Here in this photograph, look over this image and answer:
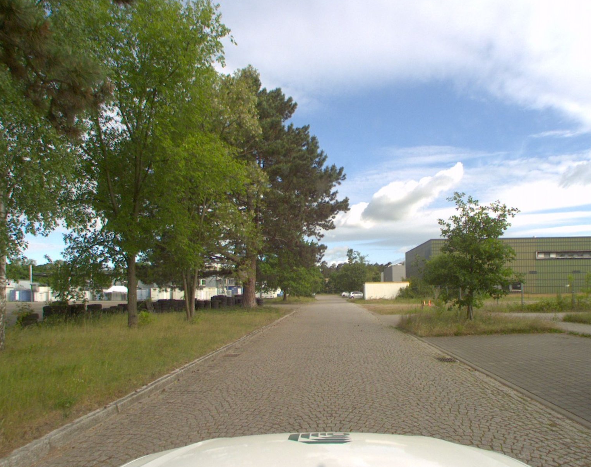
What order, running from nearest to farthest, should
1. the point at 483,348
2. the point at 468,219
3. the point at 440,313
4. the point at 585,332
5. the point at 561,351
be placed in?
1. the point at 561,351
2. the point at 483,348
3. the point at 585,332
4. the point at 468,219
5. the point at 440,313

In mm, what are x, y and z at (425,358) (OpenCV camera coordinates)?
(3200, 3010, 8692)

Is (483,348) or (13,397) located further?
(483,348)

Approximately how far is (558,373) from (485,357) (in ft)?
6.72

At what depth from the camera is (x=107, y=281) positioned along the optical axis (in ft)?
46.4

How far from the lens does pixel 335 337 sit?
1281cm

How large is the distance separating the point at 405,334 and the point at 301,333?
4.02m

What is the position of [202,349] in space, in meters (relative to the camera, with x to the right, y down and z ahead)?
(-2.38, 2.94, 9.42)

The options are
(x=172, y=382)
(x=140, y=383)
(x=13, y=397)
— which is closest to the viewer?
(x=13, y=397)

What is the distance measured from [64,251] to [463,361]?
601 inches

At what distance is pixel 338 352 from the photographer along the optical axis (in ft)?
30.7

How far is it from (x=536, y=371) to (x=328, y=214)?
2424 centimetres

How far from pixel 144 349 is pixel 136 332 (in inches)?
142

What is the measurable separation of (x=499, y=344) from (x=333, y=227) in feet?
66.6

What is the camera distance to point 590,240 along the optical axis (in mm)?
62611

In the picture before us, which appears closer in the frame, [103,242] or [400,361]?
[400,361]

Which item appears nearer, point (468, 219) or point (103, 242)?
point (103, 242)

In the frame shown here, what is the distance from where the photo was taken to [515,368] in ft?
23.8

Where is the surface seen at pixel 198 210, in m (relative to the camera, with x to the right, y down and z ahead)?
(-4.26, -0.95, 17.26)

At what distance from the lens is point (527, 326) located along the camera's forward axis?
1270 centimetres

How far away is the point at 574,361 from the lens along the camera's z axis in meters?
7.64

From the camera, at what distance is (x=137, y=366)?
6992 mm

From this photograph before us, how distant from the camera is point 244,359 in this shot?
29.8 feet
